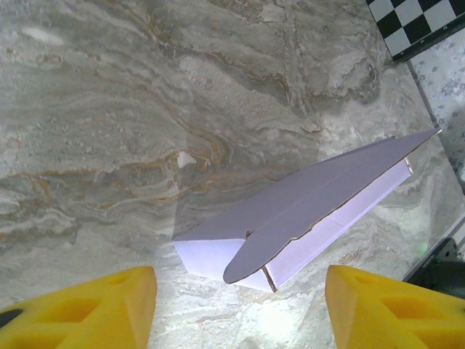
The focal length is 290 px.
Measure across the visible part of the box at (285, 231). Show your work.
Actual span: about 21.9 cm
Opposite edges: (203, 275), (410, 165)
Apparent span = sqrt((410 - 203)^2 + (275 - 165)^2) = 234 px
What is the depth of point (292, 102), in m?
0.421
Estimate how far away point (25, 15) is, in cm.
26.9
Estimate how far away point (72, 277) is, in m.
0.241
